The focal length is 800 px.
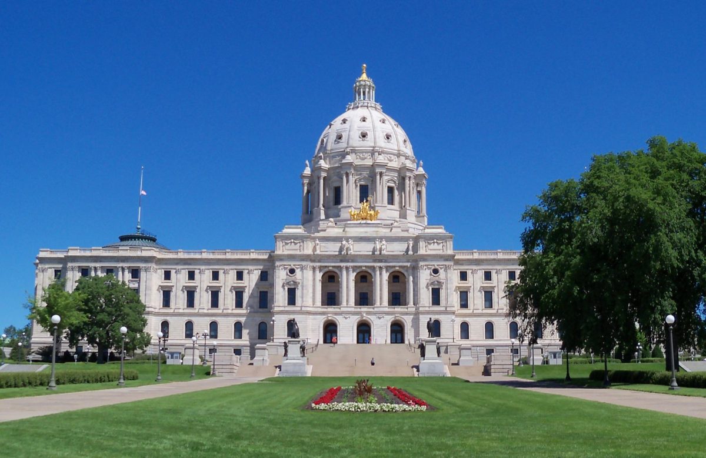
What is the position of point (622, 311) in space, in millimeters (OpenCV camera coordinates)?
(15487, 4739, 46125)

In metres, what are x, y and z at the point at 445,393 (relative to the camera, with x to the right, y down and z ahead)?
(4.47, 7.94, 38.66)

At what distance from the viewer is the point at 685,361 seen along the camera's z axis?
2736 inches

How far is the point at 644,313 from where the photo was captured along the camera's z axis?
152ft

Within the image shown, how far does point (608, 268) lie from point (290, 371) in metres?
34.7

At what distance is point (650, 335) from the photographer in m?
49.2

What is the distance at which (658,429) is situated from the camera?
20.6 m

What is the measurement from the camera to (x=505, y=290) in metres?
65.4

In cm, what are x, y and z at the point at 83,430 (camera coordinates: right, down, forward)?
(-672, 501, 1997)

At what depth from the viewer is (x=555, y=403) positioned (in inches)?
1219

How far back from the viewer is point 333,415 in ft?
83.3

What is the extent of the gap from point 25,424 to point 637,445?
1516 centimetres

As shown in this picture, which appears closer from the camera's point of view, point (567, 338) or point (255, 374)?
point (567, 338)

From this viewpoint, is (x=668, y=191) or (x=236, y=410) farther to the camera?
(x=668, y=191)

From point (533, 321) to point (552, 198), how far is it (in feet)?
28.1

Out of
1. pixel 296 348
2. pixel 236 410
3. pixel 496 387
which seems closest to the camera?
pixel 236 410

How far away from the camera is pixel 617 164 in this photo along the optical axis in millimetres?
54531

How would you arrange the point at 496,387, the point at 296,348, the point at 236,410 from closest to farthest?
the point at 236,410, the point at 496,387, the point at 296,348

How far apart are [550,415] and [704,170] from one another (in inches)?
1224

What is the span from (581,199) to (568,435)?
3453cm

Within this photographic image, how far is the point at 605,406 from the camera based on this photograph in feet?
94.9

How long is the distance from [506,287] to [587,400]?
28.4 metres

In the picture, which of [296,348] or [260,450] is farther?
[296,348]
